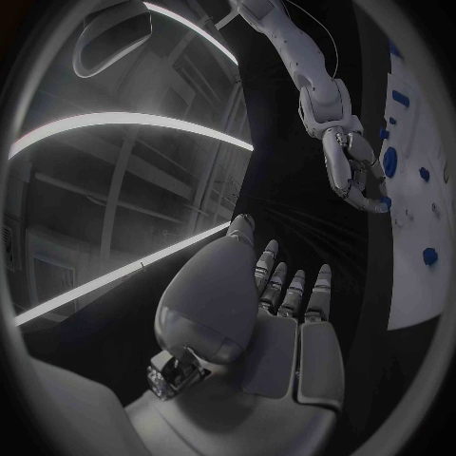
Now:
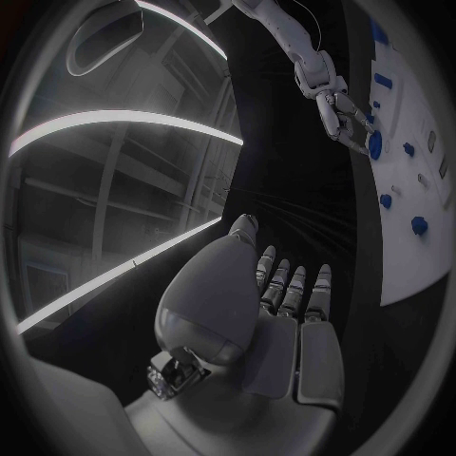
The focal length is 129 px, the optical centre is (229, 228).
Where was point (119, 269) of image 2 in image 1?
[126, 268]
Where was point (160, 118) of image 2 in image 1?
[171, 122]
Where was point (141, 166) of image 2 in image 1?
[151, 168]
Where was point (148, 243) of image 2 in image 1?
[156, 244]
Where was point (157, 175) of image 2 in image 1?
[167, 177]
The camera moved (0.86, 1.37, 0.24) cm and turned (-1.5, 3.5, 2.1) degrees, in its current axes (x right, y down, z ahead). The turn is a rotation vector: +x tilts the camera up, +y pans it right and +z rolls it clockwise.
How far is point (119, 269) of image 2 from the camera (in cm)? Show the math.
Same point in image 1: (126, 268)
Lens distortion: too large to triangulate
Depth ~ 114.8 cm
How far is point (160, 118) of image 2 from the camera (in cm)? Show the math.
Same point in image 1: (171, 122)
Lens distortion: too large to triangulate
Depth ~ 124.6 cm
